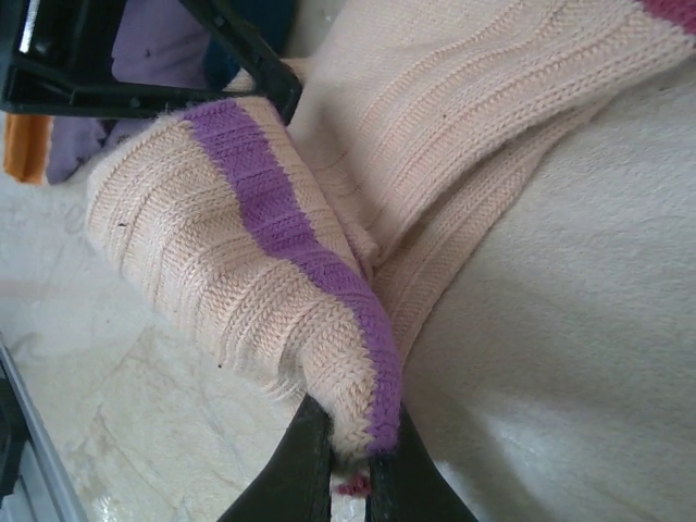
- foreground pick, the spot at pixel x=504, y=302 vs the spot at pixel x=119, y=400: spot at pixel x=504, y=302
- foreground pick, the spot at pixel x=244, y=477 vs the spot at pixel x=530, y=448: spot at pixel x=530, y=448
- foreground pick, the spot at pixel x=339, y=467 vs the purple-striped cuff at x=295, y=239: spot at pixel x=339, y=467
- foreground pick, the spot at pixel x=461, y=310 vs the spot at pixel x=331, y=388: spot at pixel x=331, y=388
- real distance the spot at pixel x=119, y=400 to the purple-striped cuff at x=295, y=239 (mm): 177
